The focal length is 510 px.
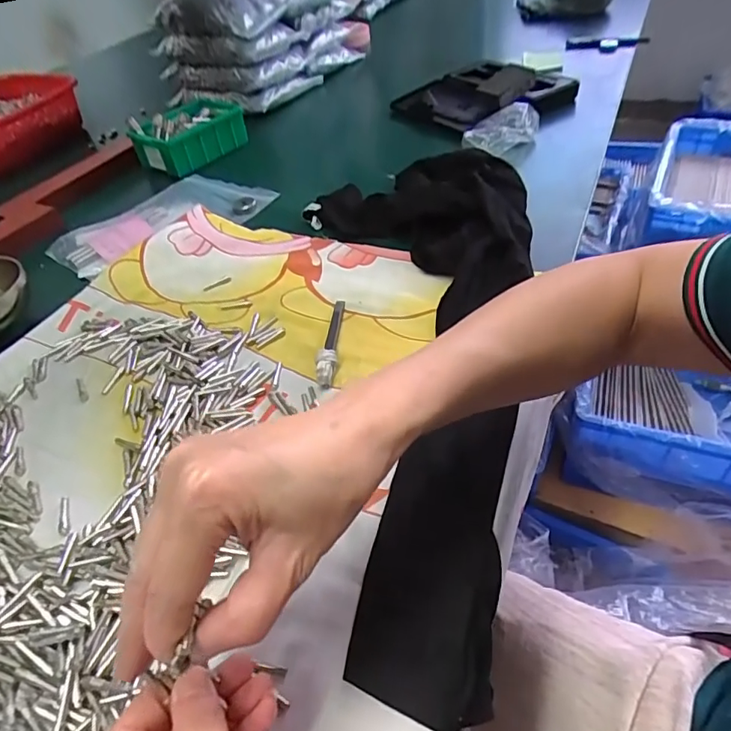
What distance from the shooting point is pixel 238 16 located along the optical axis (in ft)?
2.481

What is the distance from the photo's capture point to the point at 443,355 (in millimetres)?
242

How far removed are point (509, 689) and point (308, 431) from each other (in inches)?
15.86

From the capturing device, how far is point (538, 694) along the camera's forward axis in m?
0.435

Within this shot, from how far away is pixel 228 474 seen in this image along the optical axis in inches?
6.96

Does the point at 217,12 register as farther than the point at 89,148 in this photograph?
No

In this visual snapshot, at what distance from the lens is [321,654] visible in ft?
0.870

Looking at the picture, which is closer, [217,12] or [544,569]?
[217,12]

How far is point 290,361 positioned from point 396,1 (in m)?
1.302

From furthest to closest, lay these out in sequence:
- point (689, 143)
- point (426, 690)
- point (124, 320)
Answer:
1. point (689, 143)
2. point (124, 320)
3. point (426, 690)

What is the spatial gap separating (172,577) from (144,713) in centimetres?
7.6

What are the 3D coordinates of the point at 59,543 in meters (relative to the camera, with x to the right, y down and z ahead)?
(-0.192, 0.111, 0.323)

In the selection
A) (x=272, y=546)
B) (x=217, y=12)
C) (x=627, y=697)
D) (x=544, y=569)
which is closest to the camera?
(x=272, y=546)

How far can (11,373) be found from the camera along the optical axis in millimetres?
440

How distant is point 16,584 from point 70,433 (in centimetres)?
11.7

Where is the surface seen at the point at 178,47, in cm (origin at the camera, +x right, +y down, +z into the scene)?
(-29.5, -50.3, 81.4)

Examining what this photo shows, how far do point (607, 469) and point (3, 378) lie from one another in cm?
92.3

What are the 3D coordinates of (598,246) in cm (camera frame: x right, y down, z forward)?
(46.9, -23.8, 103.4)

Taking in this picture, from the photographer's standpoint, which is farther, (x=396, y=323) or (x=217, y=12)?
(x=217, y=12)

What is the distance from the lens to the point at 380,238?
547 millimetres

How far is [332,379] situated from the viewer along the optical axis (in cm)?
40.2

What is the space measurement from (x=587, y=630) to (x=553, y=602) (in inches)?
1.74

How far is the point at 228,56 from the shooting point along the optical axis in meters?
0.811
